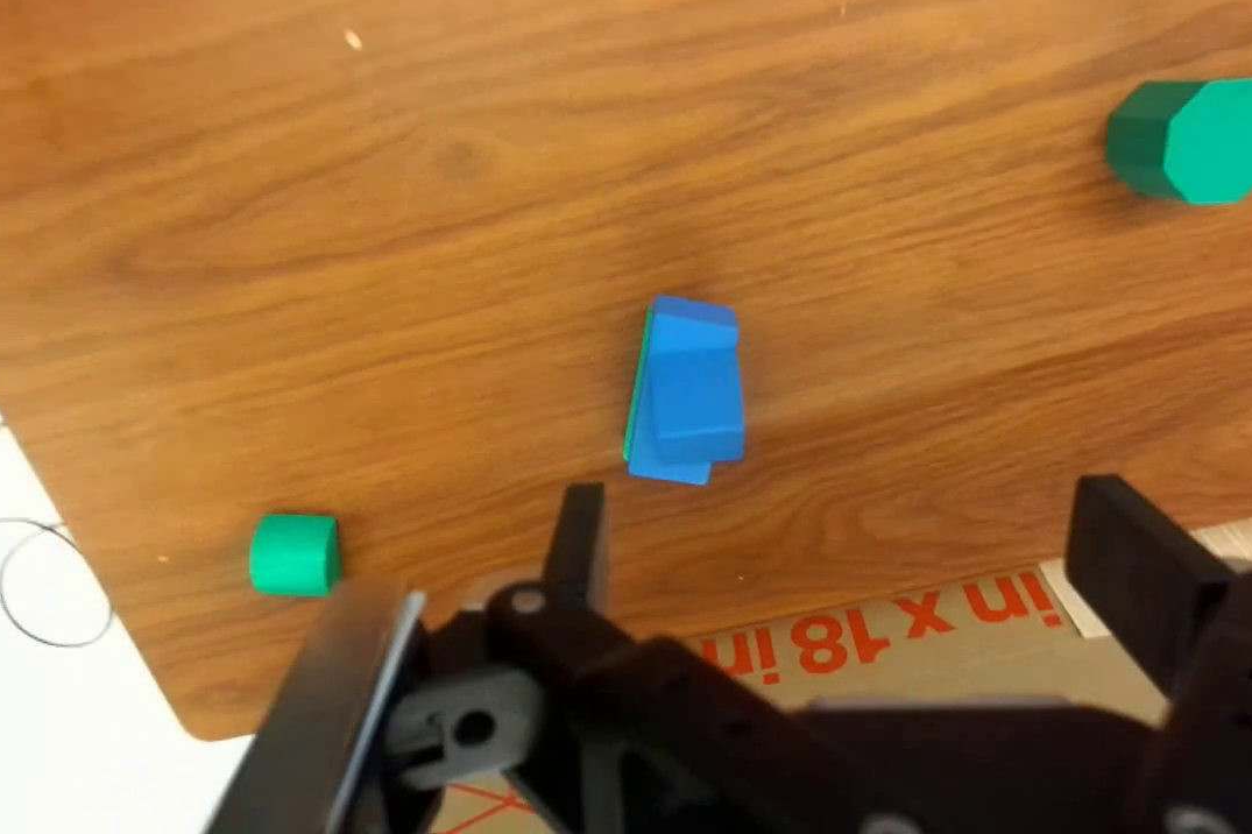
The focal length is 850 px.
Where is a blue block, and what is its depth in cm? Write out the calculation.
Pixel: (690, 375)
Endpoints: (692, 350), (699, 461)
Size in pixels = sqrt((699 - 692)^2 + (461 - 350)^2) = 111 px
Real size: about 4.0 cm
Distance = focal length * real size / size in pixels = 850 * 4.0 / 111 = 30.6 cm
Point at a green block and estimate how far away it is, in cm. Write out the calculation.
Pixel: (1196, 133)
Endpoints: (1194, 81), (1199, 203)
Size in pixels = sqrt((1199 - 1194)^2 + (203 - 81)^2) = 122 px
Real size: about 3.8 cm
Distance = focal length * real size / size in pixels = 850 * 3.8 / 122 = 26.5 cm
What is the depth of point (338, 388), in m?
0.336
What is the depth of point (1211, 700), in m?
0.084
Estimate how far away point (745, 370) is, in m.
0.334
